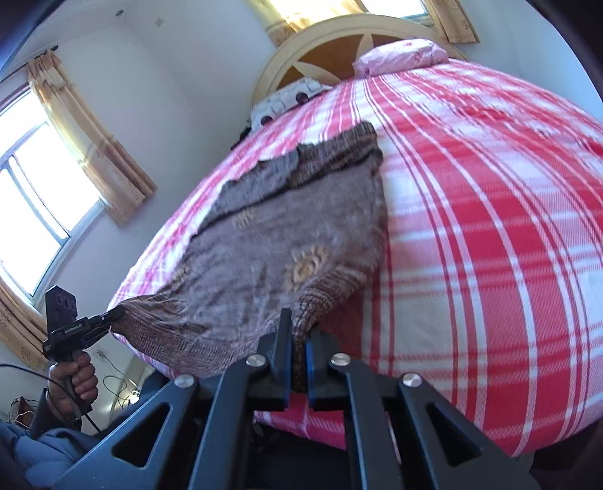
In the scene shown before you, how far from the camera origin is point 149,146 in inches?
56.56

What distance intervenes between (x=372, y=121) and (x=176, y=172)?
5.646 feet

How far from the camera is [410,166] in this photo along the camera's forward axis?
0.26m

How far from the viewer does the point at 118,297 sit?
55.9 cm

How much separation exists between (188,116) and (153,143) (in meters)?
0.56

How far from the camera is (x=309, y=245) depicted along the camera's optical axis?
0.830 feet

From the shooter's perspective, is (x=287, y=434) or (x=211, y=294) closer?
(x=287, y=434)

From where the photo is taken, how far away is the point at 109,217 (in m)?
1.20

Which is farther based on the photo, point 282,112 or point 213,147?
point 213,147

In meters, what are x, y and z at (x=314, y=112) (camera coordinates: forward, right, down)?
(0.836, 0.083, -0.610)

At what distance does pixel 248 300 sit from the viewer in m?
0.24

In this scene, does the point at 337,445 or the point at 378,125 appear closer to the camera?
the point at 337,445

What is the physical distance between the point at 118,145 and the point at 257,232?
163.6cm

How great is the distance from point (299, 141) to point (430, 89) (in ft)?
1.53

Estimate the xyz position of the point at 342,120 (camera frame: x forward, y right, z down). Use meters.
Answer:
(0.573, 0.139, -0.396)

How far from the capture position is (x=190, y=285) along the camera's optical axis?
340 mm

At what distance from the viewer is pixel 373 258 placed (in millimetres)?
183

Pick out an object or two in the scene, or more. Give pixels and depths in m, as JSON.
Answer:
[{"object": "sun motif", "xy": [305, 264], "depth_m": 0.232}]
